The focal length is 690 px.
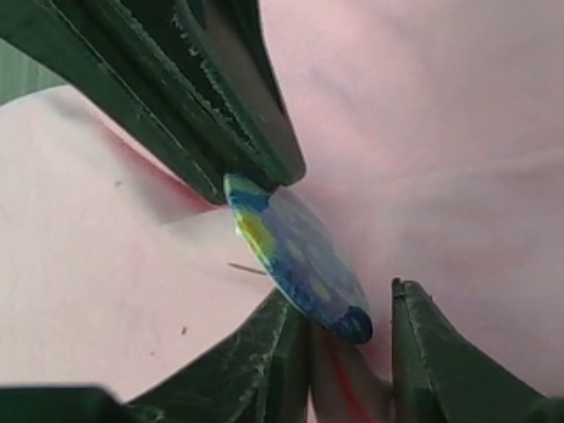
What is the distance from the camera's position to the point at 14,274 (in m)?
0.313

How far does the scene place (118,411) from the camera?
4.3cm

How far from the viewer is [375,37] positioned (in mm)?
244

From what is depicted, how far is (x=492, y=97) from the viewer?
21.2 centimetres

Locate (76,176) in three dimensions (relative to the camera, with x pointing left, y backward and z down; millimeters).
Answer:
(87, -308, -15)

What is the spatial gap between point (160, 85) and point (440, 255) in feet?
0.384

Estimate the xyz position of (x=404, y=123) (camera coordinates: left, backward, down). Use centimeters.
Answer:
(-4.1, -22.8, -2.9)

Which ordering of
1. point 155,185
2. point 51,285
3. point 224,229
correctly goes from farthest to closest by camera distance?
1. point 51,285
2. point 155,185
3. point 224,229

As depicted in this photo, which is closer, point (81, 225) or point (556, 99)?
point (556, 99)

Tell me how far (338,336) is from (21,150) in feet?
0.824

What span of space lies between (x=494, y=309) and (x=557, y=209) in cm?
3.4

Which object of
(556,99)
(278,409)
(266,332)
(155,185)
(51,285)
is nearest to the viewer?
(278,409)

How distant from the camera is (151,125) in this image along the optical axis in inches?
4.78

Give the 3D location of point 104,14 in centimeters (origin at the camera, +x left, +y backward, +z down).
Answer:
(2.6, -10.7, -2.9)

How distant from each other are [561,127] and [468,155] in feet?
0.097

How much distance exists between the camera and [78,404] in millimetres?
38

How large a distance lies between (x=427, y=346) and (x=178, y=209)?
179mm

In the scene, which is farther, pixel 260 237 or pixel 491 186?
pixel 491 186

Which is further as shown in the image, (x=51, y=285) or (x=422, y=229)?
(x=51, y=285)

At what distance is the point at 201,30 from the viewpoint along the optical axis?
113mm

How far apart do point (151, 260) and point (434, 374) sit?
0.641 feet

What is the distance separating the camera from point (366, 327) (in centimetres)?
13.4

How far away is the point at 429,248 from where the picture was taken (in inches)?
8.22
